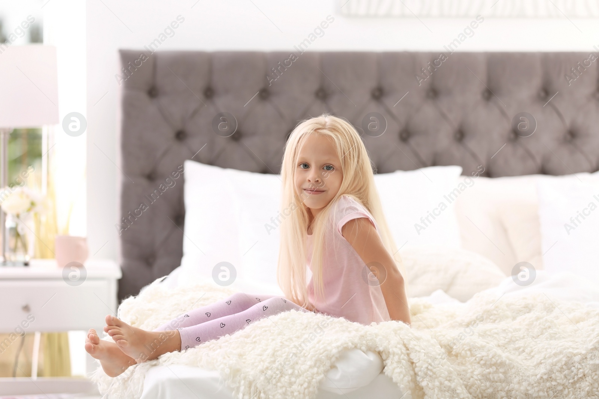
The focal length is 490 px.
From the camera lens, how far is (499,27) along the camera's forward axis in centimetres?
200

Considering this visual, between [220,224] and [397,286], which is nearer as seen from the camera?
[397,286]

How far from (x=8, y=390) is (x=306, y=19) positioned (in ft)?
5.65

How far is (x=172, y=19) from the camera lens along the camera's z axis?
185 cm

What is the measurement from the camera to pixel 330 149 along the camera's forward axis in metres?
1.04

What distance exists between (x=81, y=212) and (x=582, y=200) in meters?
1.81

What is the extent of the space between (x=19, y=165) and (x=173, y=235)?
845 millimetres

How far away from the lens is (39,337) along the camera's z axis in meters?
2.02

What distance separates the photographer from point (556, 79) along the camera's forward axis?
6.25ft

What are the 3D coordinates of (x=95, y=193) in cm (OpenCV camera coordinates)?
(-76, -2, 183)

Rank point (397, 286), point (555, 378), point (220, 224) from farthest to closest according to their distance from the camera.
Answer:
point (220, 224), point (397, 286), point (555, 378)

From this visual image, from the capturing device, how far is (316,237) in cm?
104

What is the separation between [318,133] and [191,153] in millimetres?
859

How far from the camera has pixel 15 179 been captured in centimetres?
207

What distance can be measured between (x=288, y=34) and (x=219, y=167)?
60cm

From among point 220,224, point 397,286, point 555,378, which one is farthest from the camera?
point 220,224

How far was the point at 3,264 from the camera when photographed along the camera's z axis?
1.62m

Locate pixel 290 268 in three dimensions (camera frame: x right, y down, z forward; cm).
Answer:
(-2, 15, 111)

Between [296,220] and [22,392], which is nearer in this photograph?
[296,220]

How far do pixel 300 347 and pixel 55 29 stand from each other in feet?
6.13

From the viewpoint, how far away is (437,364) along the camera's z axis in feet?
2.45

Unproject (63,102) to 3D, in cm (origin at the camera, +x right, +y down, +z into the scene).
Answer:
(-94, -39, 196)
